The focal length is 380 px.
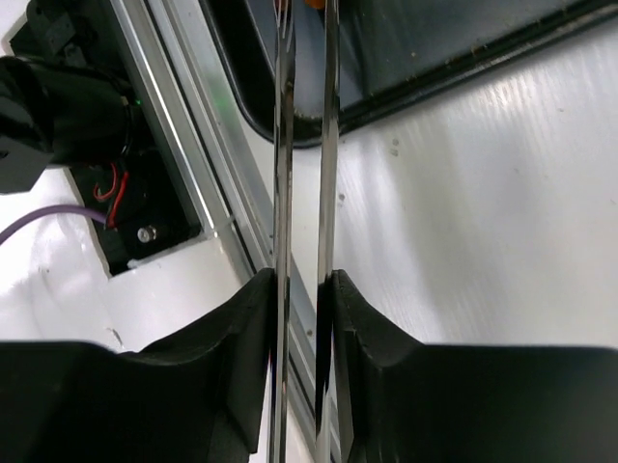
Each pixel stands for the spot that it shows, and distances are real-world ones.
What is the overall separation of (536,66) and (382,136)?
2.97 inches

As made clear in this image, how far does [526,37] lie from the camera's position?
0.158m

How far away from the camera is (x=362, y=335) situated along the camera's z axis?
0.083 m

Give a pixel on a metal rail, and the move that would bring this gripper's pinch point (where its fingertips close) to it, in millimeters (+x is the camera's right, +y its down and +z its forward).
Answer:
(183, 116), offset (-84, -95, 104)

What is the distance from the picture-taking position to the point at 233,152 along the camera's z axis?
0.246 metres

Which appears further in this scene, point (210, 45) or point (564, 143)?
point (210, 45)

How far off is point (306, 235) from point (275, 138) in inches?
2.45

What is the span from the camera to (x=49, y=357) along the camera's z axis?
0.111ft

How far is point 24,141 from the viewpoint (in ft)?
0.585

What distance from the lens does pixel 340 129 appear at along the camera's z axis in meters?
0.204

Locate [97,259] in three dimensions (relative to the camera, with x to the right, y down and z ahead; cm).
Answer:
(-18.5, 2.6, 31.5)

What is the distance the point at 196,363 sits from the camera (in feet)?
0.199

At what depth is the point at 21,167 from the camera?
190 mm

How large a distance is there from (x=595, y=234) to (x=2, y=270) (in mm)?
488

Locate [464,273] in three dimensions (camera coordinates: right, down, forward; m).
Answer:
(0.078, 0.024, 0.200)

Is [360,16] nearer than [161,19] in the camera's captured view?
Yes

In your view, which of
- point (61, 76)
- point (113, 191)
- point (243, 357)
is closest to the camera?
point (243, 357)

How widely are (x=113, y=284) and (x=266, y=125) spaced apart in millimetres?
205
